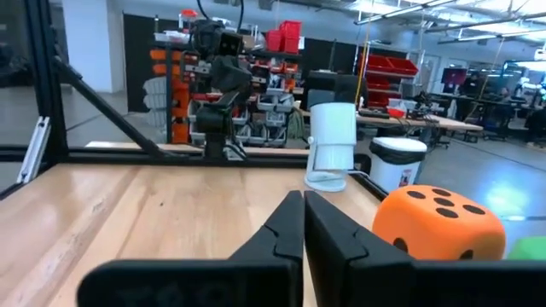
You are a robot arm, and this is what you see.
What's the depth of pixel (65, 81) in this frame? Answer in a sentence. From where the picture was taken, pixel (65, 81) is about 0.63 metres away.
What is the depth value of pixel (417, 123)? Answer in a sentence. The range from the camera to pixel (417, 123) is 2.54 metres.
how far away is pixel (168, 214) from the camera in this shot
Answer in a sentence. The distance between the lens and pixel (168, 214) is 0.48 metres.
Camera-to-pixel (252, 14) range? Answer in a sentence. Pixel (252, 14) has a depth from the camera of 4.59 metres.
Please tell me the depth of pixel (339, 56) as seen from the camera. Answer in a sentence. The distance between the lens and pixel (339, 56) is 4.86 metres.
Pixel (252, 14) is how far from pixel (103, 26)? Answer in a sentence. As the crow flies, pixel (103, 26) to pixel (252, 14) is 2.31 metres.
Camera distance of pixel (397, 130)? Answer in a sentence. The range from the camera to pixel (397, 130) is 3.06 metres.
How far does pixel (103, 26) lie from the point of view of this shot? Answer in a sentence. Pixel (103, 26) has a depth from the camera of 4.16 metres.
